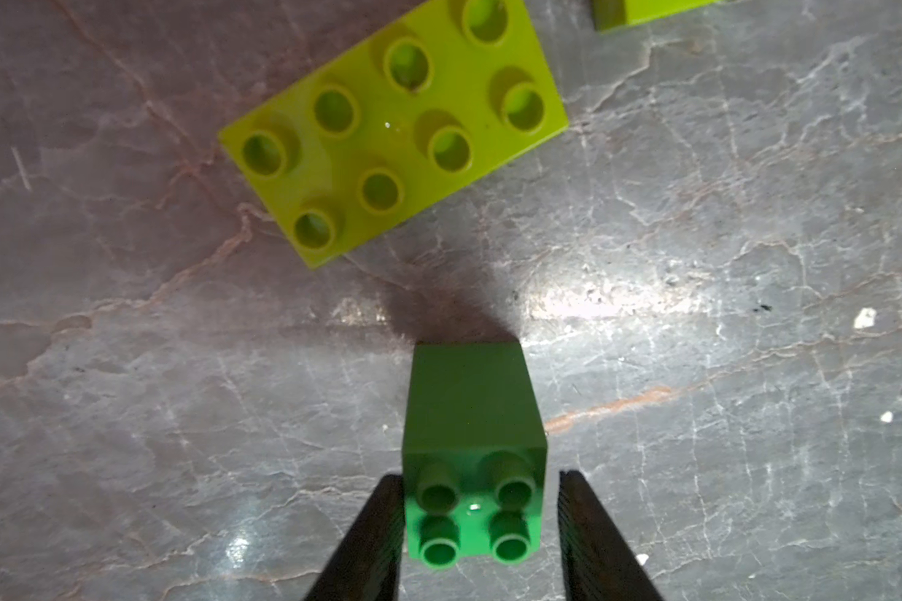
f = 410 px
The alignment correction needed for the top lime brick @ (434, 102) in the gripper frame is 1 cm to the left and 8 cm up.
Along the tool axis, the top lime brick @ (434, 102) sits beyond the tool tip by 2 cm.
